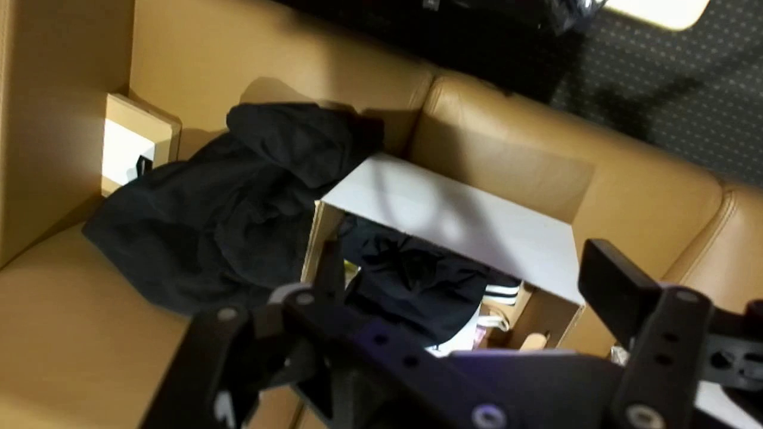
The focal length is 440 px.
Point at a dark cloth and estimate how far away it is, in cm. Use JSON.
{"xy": [199, 230], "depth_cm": 76.6}
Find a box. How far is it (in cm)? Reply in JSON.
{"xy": [390, 192], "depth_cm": 70.4}
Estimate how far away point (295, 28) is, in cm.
79.9
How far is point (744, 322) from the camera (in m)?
0.111
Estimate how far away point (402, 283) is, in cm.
66.9
